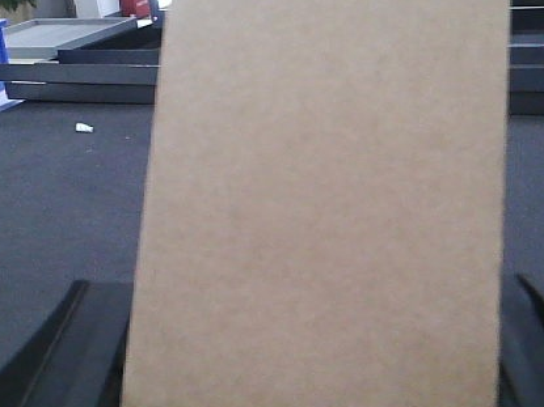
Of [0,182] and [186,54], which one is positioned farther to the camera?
[0,182]

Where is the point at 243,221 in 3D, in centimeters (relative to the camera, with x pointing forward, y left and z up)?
(8.7, 0.4, -0.2)

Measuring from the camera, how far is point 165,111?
89mm

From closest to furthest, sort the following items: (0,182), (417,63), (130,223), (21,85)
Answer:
1. (417,63)
2. (130,223)
3. (0,182)
4. (21,85)

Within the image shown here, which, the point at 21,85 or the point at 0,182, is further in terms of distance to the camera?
the point at 21,85

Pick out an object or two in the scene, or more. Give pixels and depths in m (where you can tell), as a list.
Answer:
- grey tray [72,33]
- cardboard box [327,178]: 0.085 m

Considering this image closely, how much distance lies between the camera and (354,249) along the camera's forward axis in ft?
0.279

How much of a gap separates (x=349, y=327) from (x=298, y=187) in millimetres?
19

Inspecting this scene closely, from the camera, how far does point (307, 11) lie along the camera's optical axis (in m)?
0.086

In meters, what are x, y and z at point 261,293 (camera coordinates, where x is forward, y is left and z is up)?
(0.087, 0.001, -0.012)

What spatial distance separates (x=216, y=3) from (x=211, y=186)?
0.084ft

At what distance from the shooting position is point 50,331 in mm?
97

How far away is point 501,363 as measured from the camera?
0.086m

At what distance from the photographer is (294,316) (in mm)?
87

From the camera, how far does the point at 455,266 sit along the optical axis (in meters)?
0.084

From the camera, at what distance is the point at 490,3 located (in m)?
0.083

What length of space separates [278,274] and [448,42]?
0.038 metres
